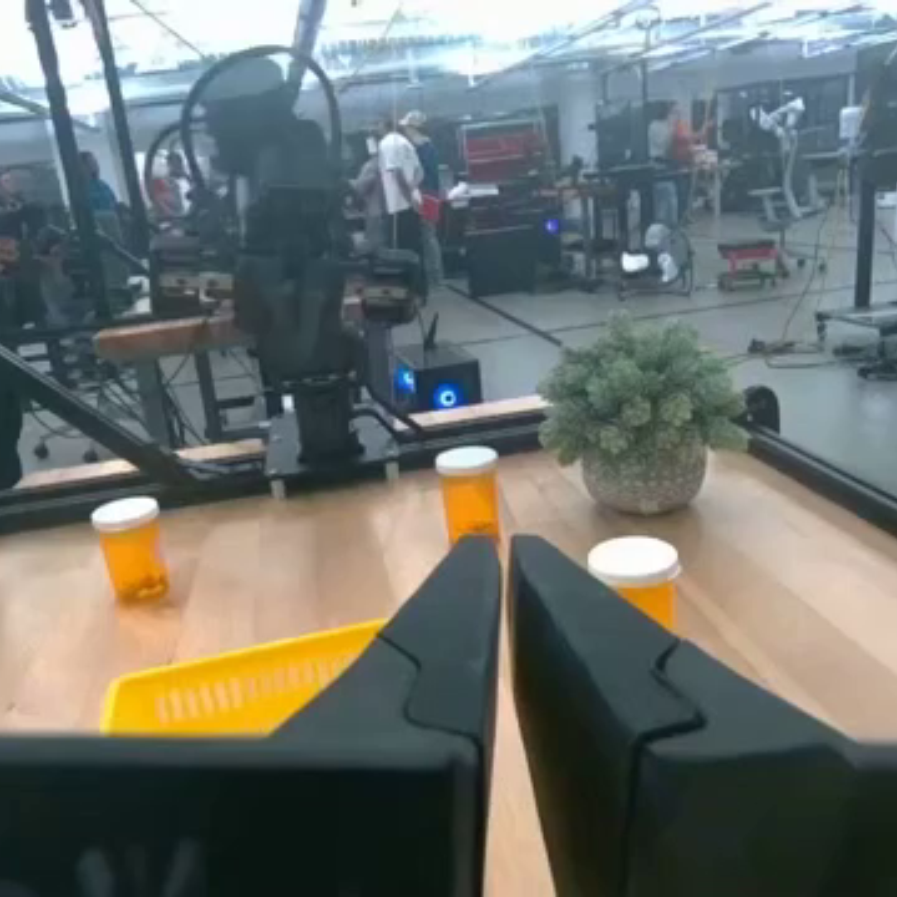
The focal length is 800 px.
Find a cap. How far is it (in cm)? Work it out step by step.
Location: (636, 559)
Edge pixels: (589, 560), (676, 560)
Span in pixels = 676 - 589 = 87 px
Physical span ≈ 4.3 cm
Depth = focal length · physical span / span in pixels = 800 · 4.3 / 87 = 39.5 cm
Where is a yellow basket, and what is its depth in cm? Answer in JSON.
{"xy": [232, 693], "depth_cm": 37.8}
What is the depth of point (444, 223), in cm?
454.1
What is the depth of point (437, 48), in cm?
436.0
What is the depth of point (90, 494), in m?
0.724
